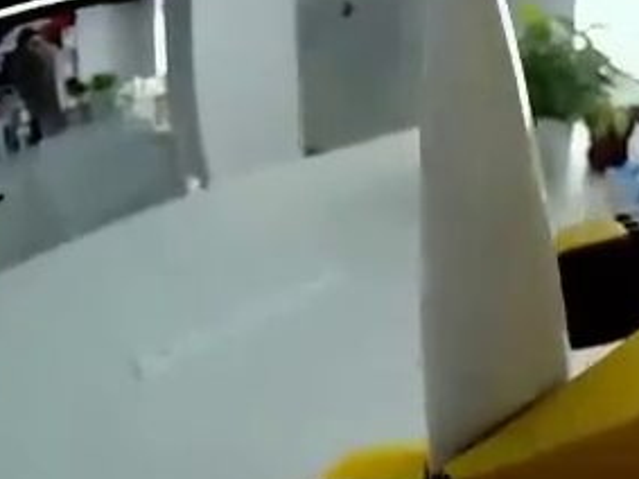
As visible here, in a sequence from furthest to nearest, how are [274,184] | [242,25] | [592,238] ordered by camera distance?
[242,25] > [274,184] > [592,238]

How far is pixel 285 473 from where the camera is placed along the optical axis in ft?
1.21

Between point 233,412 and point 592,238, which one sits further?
point 233,412

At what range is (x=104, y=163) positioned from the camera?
1156mm

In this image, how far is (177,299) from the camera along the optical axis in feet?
2.19

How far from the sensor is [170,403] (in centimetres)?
47.2

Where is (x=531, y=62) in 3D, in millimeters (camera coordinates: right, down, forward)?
(408, -364, 850)

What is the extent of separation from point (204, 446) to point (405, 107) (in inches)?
113.54

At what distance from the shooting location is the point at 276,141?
116.76 inches

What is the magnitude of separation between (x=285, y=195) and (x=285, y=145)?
2.08 metres

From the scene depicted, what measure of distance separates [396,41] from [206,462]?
9.616 ft

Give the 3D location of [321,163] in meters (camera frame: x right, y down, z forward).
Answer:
(0.002, -0.186, 1.196)

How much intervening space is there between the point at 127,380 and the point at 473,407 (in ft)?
1.77

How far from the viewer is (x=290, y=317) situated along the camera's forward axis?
58.6 cm

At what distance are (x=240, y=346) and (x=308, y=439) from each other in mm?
172

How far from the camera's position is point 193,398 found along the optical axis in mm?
474

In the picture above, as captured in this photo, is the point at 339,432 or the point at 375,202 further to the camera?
the point at 375,202

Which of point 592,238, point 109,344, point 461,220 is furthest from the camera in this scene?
point 109,344

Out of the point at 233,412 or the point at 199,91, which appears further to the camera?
the point at 199,91

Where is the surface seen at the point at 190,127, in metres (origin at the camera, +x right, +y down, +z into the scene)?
(-0.795, -0.631, 2.725)

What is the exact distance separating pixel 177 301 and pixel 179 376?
0.17m

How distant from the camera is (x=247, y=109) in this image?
9.099 ft

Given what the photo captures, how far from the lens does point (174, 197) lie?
3.927ft
